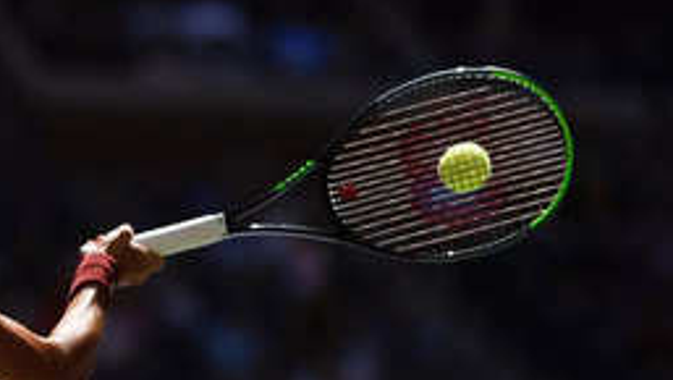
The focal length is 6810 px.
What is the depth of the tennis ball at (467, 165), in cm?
1182.0
